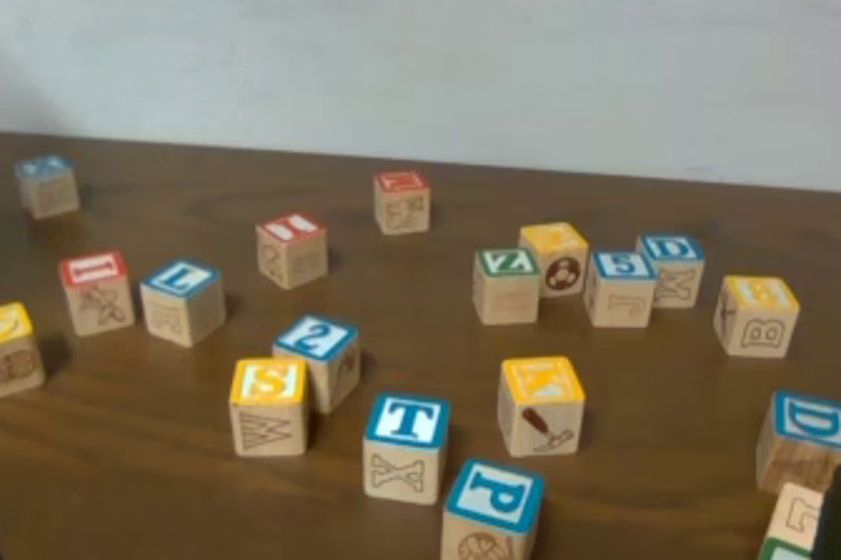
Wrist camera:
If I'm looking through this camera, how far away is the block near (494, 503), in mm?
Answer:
281
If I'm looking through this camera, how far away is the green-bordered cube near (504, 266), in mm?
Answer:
422
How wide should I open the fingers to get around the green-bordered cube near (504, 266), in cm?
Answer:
3.4
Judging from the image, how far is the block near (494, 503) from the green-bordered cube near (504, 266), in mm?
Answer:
167
